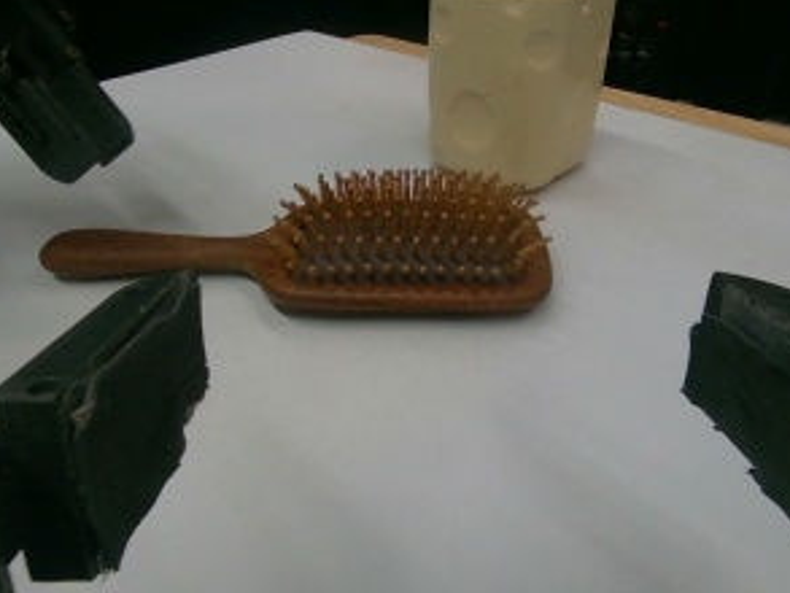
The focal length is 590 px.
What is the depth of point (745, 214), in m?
0.316
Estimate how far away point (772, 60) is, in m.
1.548
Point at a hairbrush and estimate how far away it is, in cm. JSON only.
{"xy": [411, 252], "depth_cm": 25.6}
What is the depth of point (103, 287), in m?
0.278
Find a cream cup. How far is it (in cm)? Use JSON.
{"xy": [519, 60], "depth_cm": 29.1}
